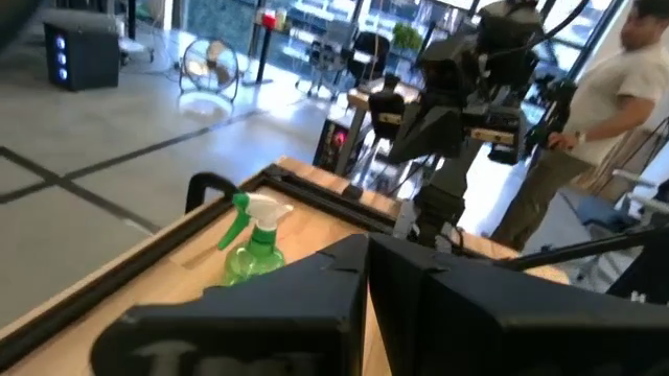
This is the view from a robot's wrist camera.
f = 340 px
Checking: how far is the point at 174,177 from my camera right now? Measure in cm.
228.1
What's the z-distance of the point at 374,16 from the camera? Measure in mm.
4414
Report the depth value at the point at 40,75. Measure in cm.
304.4
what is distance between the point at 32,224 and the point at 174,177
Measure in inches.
32.0
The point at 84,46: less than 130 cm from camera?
Nope
